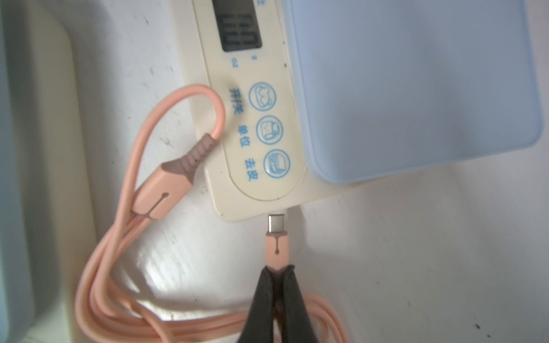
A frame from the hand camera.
width of the USB-C plug in meters?
0.010m.
The electronic scale — depth in meters?
0.093m.
